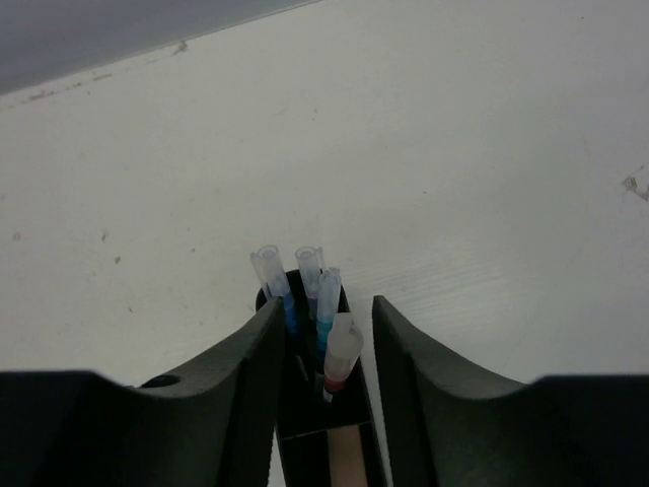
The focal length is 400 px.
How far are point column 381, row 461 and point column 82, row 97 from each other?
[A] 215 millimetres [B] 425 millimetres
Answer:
[B] 425 millimetres
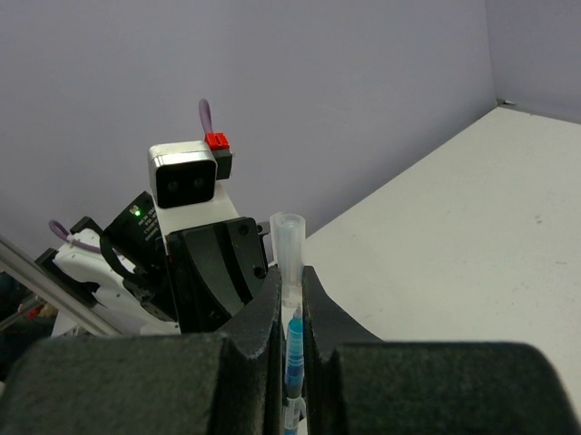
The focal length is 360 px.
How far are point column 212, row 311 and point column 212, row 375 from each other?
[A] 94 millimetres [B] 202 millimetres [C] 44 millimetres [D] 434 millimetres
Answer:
[B] 202 millimetres
